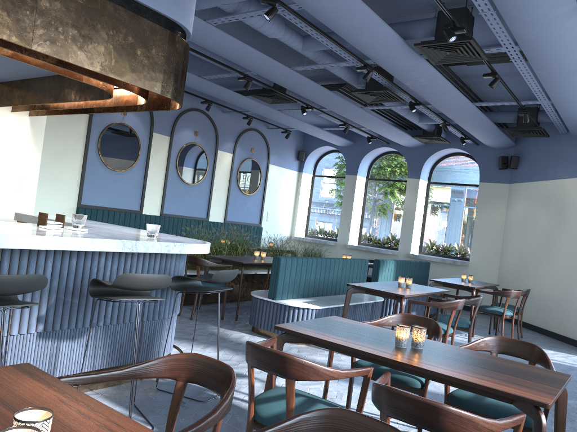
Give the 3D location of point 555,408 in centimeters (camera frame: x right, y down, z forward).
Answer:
(139, 100, 260)

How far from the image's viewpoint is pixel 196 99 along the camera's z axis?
395 inches

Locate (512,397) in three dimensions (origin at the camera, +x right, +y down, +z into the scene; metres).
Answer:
(0.95, 0.77, 2.13)

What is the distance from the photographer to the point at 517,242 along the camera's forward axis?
9562 millimetres

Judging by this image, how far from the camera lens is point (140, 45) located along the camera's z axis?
3.64 m

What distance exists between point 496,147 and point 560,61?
5080 mm

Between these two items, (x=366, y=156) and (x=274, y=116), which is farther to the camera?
(x=366, y=156)

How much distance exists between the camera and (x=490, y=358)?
277 cm

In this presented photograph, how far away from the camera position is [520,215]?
9563mm

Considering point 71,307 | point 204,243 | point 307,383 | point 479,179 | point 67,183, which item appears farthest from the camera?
point 479,179

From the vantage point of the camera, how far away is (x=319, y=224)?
1321 centimetres

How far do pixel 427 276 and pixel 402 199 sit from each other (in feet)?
9.41

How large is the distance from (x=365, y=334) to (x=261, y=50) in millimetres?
5732

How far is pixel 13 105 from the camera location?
5273 millimetres

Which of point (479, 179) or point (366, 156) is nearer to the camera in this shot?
point (479, 179)

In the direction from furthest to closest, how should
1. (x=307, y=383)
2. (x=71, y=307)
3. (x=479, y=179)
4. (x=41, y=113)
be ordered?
(x=479, y=179)
(x=41, y=113)
(x=307, y=383)
(x=71, y=307)

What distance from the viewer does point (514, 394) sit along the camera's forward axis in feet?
6.97

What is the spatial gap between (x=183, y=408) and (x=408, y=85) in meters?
5.20

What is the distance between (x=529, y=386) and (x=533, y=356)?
38.3 inches

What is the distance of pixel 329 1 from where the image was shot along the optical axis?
178 inches

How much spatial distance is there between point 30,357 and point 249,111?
7729 millimetres

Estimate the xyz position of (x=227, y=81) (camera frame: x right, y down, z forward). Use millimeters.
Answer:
(-1181, -2607, 9655)
